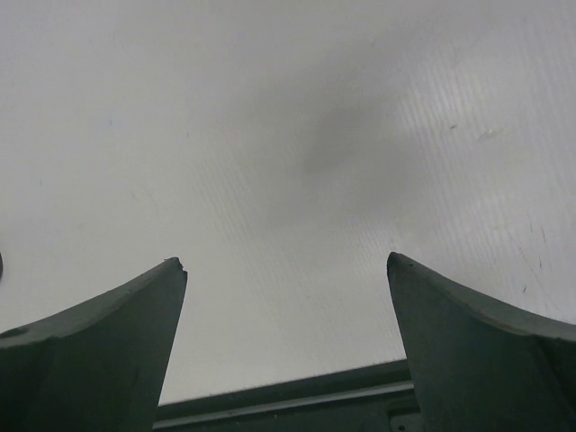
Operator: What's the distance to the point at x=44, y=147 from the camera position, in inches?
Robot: It's about 13.5 inches away.
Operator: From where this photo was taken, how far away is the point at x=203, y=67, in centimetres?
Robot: About 28.2 centimetres.
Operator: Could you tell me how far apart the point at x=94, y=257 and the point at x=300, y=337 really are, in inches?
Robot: It comes to 9.1 inches.
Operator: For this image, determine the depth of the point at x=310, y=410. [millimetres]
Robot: Estimated at 358 millimetres.
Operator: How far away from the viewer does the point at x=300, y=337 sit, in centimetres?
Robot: It's about 33.6 centimetres away.
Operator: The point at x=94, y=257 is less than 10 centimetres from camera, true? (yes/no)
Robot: no
